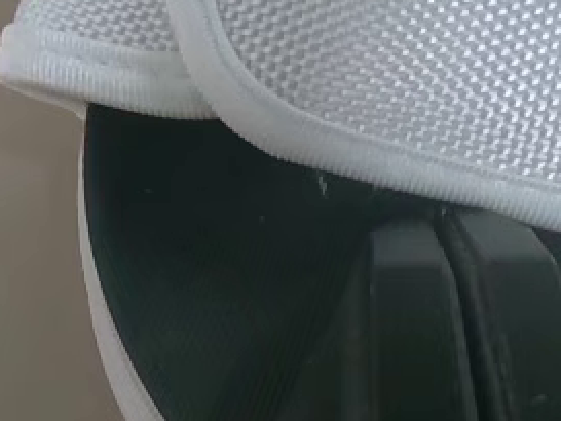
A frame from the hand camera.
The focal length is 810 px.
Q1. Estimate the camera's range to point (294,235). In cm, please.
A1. Roughly 9.7 centimetres

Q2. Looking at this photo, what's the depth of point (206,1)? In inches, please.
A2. Roughly 3.9 inches

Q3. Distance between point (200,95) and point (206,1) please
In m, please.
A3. Roughly 0.011 metres

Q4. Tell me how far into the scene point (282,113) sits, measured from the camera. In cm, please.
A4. Roughly 9.5 centimetres

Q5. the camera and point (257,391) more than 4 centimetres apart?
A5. Yes

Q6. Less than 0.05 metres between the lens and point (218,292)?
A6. No

